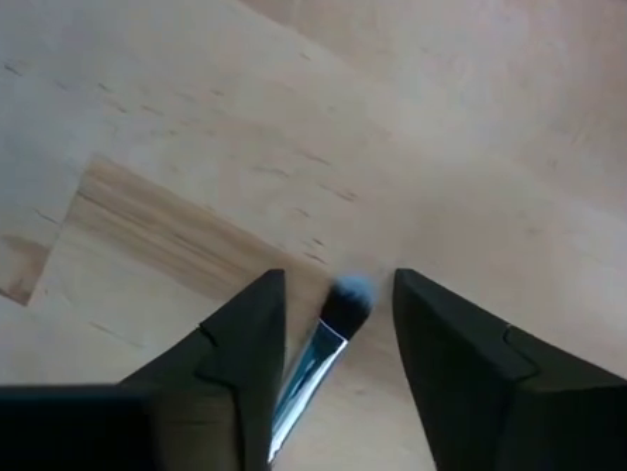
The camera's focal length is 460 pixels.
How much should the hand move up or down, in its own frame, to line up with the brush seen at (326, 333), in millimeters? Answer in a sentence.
Looking through the wrist camera, the vertical separation between the gripper's forward line and the brush seen at (326, 333) is 11 millimeters down.

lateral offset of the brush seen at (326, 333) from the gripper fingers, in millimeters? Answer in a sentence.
The arm's lateral step to align the jaws with the brush seen at (326, 333) is 6 millimeters left.

